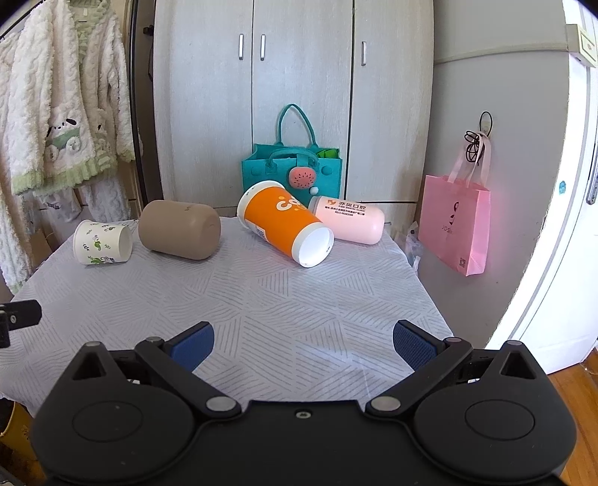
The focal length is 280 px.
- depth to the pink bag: 79 cm.
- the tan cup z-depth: 34 cm.
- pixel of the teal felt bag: [293, 173]
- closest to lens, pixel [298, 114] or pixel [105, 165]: Pixel [105, 165].
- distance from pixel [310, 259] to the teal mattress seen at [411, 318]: Teal mattress not visible.
